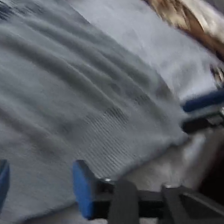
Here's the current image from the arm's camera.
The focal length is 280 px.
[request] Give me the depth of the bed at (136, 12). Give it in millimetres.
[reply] 557 mm.
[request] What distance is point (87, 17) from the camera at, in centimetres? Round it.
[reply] Roughly 44 cm.
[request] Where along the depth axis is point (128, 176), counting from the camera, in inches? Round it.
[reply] Around 10 in.
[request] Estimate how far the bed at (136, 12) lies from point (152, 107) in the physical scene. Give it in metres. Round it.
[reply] Best guess: 0.30 m.
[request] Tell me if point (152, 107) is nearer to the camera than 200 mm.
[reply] No.
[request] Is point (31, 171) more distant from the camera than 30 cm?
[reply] No.
